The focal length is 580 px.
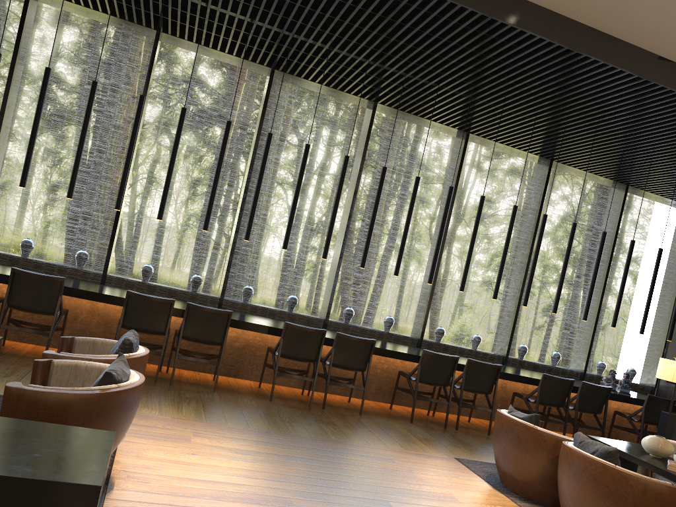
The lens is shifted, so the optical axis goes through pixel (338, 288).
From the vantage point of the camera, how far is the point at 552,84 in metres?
6.41

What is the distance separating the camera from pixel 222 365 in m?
6.70

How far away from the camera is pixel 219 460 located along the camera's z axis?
392 cm

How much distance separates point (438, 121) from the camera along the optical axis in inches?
332

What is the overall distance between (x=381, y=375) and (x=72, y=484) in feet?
18.3

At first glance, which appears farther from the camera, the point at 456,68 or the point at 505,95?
the point at 505,95

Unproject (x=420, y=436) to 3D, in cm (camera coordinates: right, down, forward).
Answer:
(85, 151, 596)

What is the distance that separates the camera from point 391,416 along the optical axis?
661 centimetres

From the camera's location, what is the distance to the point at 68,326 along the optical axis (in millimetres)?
6216

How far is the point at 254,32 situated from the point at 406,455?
5.13m

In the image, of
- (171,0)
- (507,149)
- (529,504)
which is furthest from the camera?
(507,149)

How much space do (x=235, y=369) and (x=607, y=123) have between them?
5.38 m

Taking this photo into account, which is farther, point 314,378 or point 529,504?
point 314,378

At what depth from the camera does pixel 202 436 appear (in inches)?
171

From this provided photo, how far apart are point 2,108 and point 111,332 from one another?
309cm

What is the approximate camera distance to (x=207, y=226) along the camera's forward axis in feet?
21.5

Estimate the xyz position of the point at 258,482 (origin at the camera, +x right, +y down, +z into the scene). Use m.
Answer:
(-0.50, 1.22, 3.67)

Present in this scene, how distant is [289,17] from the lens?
20.1 ft

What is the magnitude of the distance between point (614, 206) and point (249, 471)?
8.10 m

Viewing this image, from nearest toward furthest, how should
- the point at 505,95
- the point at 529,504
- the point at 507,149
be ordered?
the point at 529,504 < the point at 505,95 < the point at 507,149

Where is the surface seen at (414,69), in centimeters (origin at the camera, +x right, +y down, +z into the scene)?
(89, -252, 674)

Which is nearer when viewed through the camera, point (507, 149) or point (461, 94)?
point (461, 94)

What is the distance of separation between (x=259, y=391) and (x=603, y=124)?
207 inches
